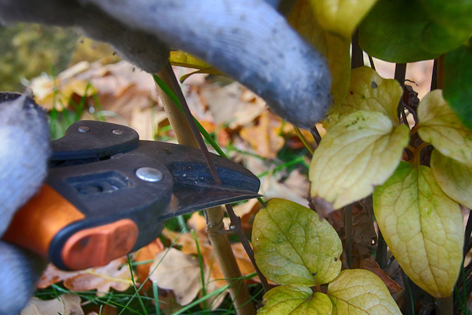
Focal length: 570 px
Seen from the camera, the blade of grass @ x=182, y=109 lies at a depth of 12.2in.
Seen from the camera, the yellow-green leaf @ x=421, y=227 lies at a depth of 10.7in.
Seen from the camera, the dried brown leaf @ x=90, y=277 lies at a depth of 17.4in.
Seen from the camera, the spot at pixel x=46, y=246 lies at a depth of 9.1in.
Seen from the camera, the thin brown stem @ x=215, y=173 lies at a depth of 11.4in.
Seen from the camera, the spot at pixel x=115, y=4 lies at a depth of 8.6in.
